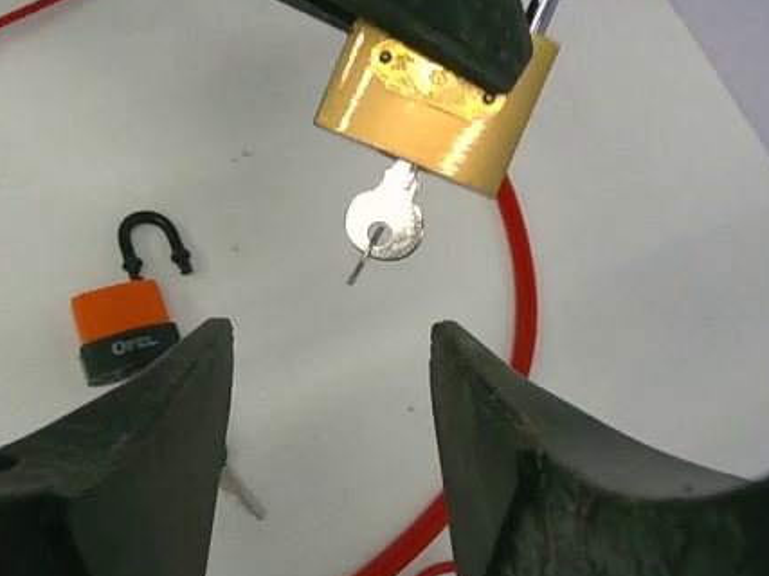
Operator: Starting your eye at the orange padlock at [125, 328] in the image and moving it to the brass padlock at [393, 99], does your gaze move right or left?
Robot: Right
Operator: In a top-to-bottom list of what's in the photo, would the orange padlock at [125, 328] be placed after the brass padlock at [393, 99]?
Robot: Yes
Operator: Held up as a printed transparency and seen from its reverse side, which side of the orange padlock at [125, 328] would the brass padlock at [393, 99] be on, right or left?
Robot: Left
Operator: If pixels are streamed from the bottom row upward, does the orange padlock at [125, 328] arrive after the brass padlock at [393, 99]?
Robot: No
